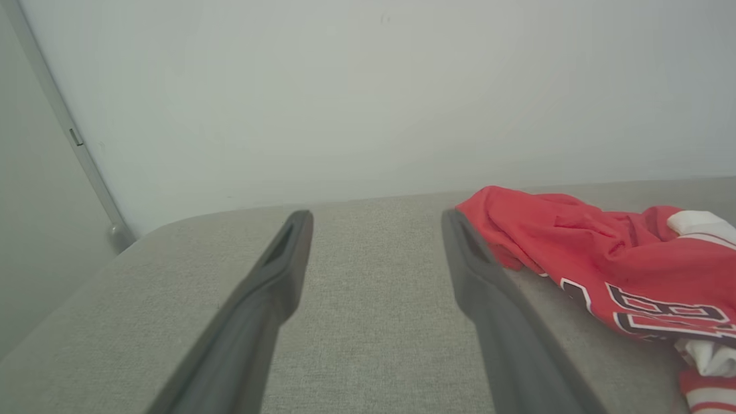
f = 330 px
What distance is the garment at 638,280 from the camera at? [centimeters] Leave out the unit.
22.7
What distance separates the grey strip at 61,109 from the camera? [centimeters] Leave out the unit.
65.9
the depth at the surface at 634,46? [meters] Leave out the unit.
0.528
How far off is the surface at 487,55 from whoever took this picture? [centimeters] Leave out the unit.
56.0
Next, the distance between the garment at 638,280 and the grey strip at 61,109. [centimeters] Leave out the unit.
95.8
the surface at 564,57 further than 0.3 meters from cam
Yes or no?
yes
